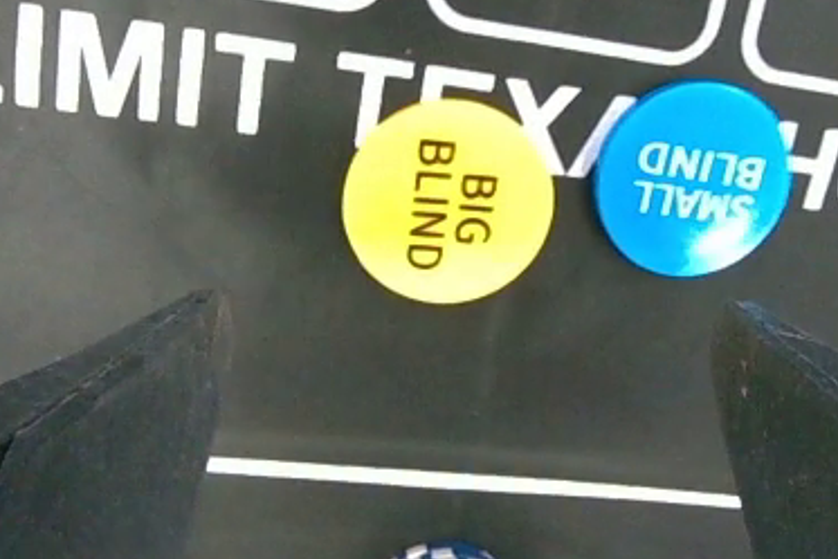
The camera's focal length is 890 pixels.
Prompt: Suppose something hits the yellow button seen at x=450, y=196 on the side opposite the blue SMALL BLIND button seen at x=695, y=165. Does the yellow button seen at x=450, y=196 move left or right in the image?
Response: Right.

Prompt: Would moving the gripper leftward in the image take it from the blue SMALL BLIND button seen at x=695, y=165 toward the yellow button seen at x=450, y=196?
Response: Yes.

